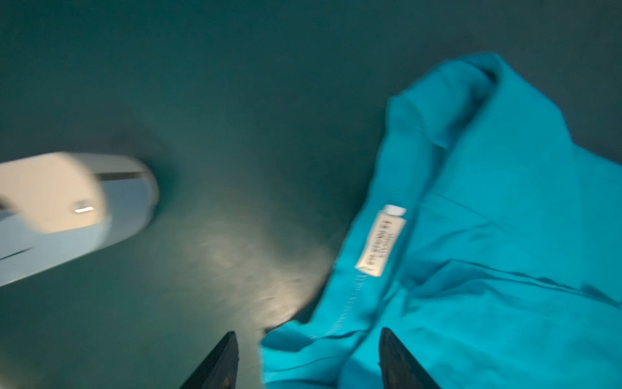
Operator: For a robot that picked up the small white sewn-in label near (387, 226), which way would it carry it to reach the teal t-shirt near (495, 292), left or right in the frame?
Robot: right
Operator: For the small white sewn-in label to reach the teal t-shirt near (495, 292), which vertical direction in the image does it need to move?
Robot: down
Operator: Quick check: is the small white sewn-in label narrow enough for fingers that open to 28 millimetres? Return a boolean.
Robot: true
